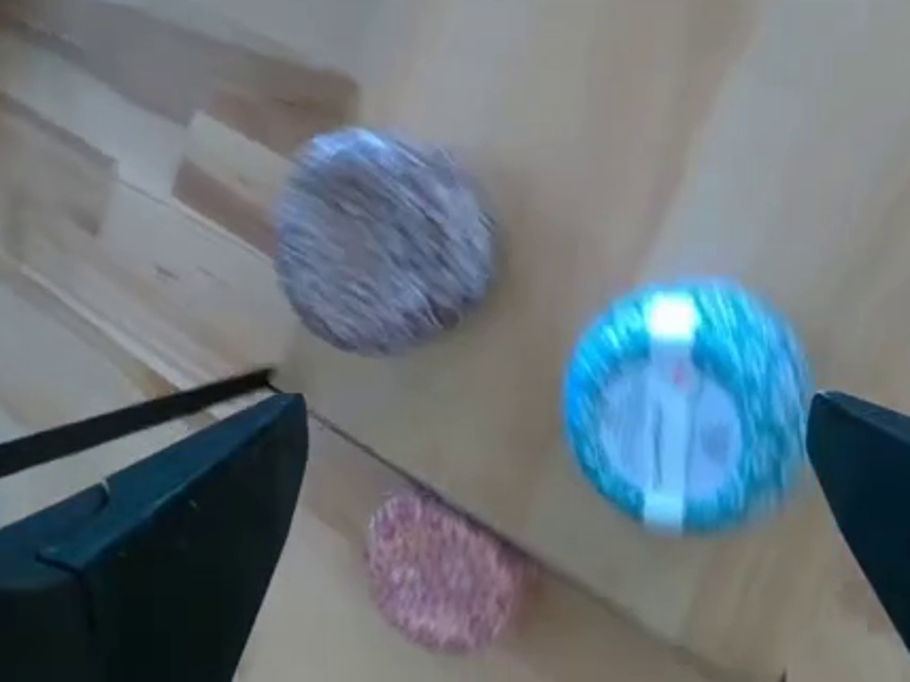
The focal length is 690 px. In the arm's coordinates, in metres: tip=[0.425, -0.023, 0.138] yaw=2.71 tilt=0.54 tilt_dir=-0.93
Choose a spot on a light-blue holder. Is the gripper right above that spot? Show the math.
Light-blue holder: at (685, 406)
Going straight down, the gripper lands at: (660, 356)
Gap right in the picture ≈ 0.007 m
Gap up in the picture ≈ -0.010 m
Picture right, in the arm's axes = (cos(yaw), sin(yaw)) = (cos(2.71), sin(2.71)) = (-0.908, 0.418)
Picture up, in the arm's axes = (-sin(yaw), cos(yaw)) = (-0.418, -0.908)
Move = gap right × picture right + gap up × picture up = 0.007 × (-0.908, 0.418) + (-0.010) × (-0.418, -0.908) = (-0.002, 0.012) m
New position = tip + move = (0.425, -0.023) + (-0.002, 0.012) = (0.423, -0.011) m
Distance to move = √((-0.002)² + 0.012²) = 0.012 m
Lined up (within 0.02 m)? 0.012 < 0.02, so yes
